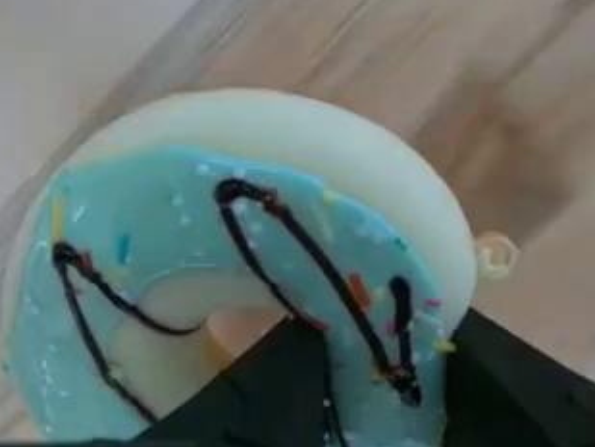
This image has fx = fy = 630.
- Please report the distance between the lens and the surface at (97,101).
- Approx. 5.1 inches.
- How far into the scene is the surface at (129,224), counting from the camera?
- Approx. 3.7 inches.
- Let me know whether the surface at (280,16) is farther from the camera than 10 inches. Return a boolean.
- False
